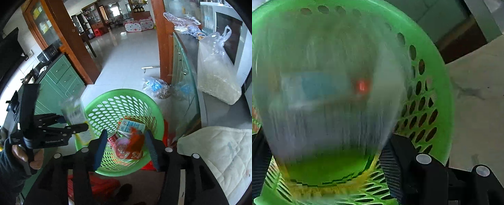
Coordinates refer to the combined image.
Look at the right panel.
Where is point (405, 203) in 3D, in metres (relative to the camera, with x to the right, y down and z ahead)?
(0.013, 0.039, 0.075)

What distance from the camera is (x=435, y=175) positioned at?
2.96 inches

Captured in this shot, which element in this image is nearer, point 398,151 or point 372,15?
point 398,151

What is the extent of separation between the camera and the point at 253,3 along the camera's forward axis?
2.604ft

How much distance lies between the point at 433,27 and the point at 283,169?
1.169 ft

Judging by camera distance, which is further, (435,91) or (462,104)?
(462,104)

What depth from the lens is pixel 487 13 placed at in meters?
0.269

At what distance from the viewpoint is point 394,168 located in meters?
0.087

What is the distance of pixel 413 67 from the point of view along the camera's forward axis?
0.948 feet

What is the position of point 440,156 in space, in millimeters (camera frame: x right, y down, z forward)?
(74, 63, 232)

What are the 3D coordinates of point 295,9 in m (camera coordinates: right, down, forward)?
(-0.091, -0.105, 0.209)

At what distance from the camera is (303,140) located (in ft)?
0.295

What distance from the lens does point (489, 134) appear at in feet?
0.997

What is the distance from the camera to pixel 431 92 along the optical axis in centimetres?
27.2

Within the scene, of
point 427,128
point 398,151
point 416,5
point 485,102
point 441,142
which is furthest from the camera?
point 416,5

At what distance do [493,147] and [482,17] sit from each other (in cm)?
19.7

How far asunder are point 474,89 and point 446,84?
0.277ft

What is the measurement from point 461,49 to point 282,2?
296mm

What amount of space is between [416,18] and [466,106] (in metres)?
0.199

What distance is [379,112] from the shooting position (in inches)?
4.00

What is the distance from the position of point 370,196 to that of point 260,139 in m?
0.171

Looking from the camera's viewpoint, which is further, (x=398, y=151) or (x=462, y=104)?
(x=462, y=104)

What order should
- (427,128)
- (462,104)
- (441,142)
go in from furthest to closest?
(462,104), (427,128), (441,142)
